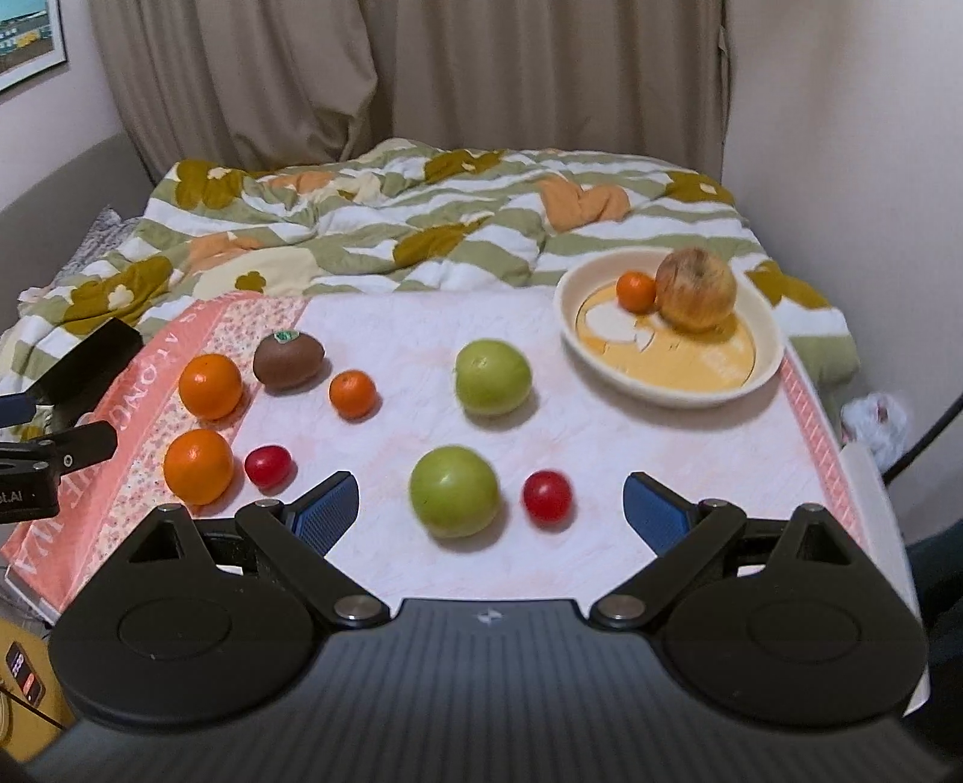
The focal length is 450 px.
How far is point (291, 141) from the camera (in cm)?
124.9
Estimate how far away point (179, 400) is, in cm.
35.7
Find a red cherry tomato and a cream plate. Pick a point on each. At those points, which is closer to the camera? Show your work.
Red cherry tomato: pixel (546, 493), depth ~ 25.2 cm
Cream plate: pixel (583, 281), depth ~ 39.9 cm
Compare the depths: 25.2 < 39.9
Answer: red cherry tomato
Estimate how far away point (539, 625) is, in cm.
5.4
